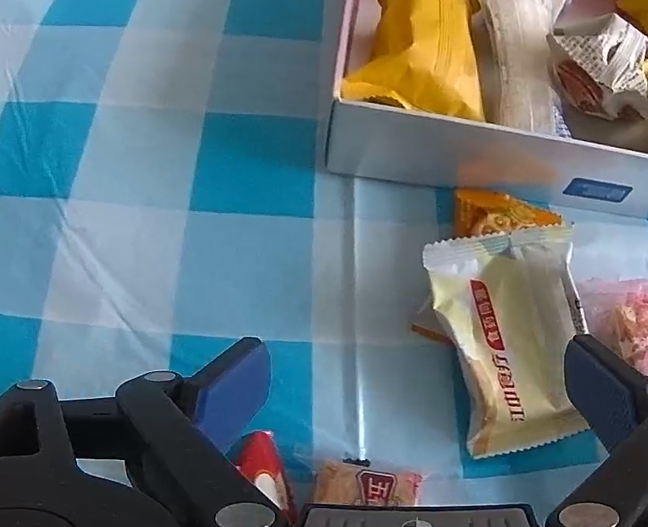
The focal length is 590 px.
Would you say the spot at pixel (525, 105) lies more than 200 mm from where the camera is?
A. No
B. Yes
B
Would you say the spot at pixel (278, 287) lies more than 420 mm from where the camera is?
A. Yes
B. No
B
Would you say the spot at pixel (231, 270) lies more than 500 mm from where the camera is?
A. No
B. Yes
A
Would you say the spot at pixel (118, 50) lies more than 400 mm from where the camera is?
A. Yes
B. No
B
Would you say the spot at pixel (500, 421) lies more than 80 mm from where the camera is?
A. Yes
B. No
A
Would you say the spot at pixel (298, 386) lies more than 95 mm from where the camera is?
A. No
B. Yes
B
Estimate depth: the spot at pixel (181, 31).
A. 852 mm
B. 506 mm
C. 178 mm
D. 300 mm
D
